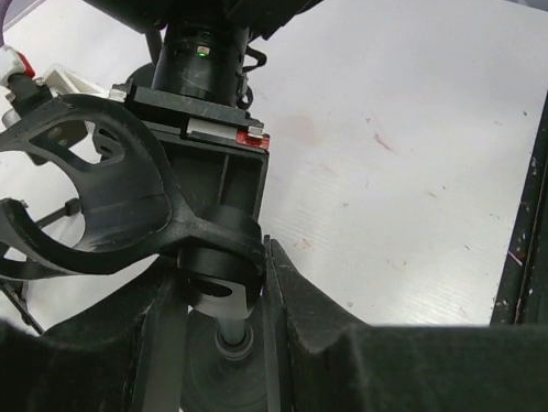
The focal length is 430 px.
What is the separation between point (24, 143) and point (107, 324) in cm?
5.2

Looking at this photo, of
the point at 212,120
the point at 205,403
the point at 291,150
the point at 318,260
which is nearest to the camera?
the point at 212,120

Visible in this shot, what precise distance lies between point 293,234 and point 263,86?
212 millimetres

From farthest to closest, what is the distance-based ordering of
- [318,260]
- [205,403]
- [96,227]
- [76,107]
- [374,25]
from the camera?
1. [374,25]
2. [318,260]
3. [205,403]
4. [96,227]
5. [76,107]

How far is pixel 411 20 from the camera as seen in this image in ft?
2.044

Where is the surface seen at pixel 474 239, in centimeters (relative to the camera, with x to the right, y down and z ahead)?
(20.0, 3.3, 44.4)

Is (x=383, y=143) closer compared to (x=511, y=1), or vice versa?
(x=383, y=143)

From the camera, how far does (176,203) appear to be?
10.0cm

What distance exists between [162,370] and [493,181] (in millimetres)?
476

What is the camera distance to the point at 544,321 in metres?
0.403

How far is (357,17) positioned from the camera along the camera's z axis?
2.050ft

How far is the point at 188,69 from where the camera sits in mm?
255

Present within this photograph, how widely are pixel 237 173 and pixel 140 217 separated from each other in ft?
0.503

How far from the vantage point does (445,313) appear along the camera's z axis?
0.404m

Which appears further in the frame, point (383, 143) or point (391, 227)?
point (383, 143)

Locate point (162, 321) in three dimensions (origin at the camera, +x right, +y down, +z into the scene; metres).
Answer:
(-0.023, 0.024, 0.088)

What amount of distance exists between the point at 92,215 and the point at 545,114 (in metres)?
0.577

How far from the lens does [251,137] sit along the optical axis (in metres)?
0.247

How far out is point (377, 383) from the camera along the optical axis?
33mm

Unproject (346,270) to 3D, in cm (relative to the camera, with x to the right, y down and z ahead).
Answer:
(6.9, 6.2, 42.1)

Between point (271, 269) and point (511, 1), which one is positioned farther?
point (511, 1)

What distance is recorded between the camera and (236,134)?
24.9cm

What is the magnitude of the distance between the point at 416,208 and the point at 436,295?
94mm
